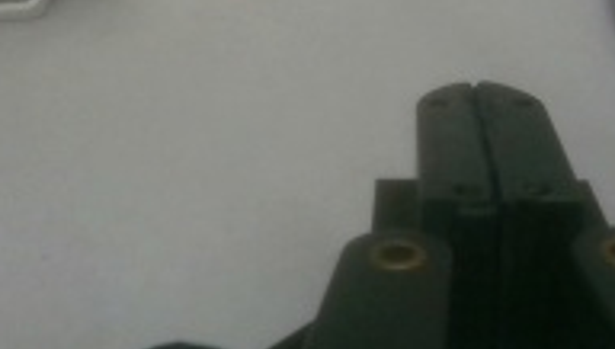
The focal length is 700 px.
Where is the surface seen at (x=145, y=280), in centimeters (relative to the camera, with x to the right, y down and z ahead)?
(-3.6, 2.4, 17.1)

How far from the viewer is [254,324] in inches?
6.43

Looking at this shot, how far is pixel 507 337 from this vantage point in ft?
0.265

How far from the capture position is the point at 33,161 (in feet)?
0.616

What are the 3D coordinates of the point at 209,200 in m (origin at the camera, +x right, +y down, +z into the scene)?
(-0.023, 0.006, 0.176)

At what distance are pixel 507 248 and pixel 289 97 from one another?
0.364 ft

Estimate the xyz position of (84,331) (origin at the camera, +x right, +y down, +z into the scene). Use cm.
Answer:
(-4.9, 3.4, 16.9)

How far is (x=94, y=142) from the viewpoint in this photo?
0.614 ft

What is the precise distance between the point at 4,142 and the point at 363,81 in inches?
3.67

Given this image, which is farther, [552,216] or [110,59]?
[110,59]

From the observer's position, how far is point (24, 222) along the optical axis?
0.597ft

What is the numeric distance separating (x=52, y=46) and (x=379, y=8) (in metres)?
0.091

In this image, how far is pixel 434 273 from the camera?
70 millimetres

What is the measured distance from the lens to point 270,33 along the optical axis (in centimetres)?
19.2

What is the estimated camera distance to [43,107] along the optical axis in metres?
0.193

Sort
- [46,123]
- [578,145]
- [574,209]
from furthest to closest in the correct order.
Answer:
[46,123]
[578,145]
[574,209]

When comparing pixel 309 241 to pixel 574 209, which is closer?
pixel 574 209

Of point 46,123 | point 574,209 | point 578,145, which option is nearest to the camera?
point 574,209

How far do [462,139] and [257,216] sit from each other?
0.087 metres

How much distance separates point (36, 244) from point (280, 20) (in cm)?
8.2

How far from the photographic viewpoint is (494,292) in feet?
0.265

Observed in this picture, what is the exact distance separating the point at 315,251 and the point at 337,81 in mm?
45

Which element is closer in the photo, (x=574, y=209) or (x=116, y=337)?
(x=574, y=209)
